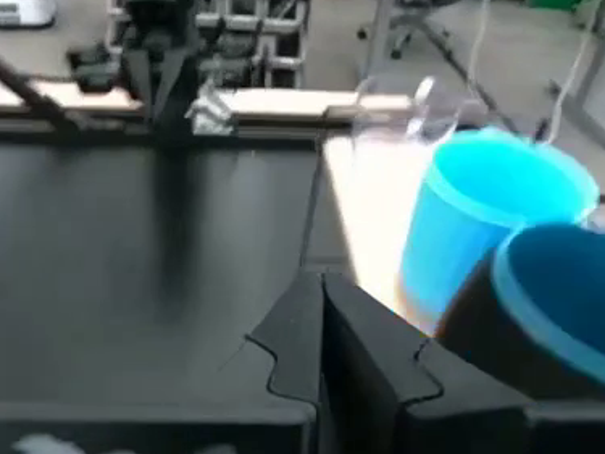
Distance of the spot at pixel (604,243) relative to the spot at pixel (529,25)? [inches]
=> The distance is about 179.0 in.
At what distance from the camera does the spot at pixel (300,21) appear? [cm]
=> The spot at pixel (300,21) sits about 236.2 cm away.
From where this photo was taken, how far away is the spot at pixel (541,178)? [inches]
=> I'd estimate 11.7 in.
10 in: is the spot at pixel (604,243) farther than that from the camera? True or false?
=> false
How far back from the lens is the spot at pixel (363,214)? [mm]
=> Somewhere near 382 mm.
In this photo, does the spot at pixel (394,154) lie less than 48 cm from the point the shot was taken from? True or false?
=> true
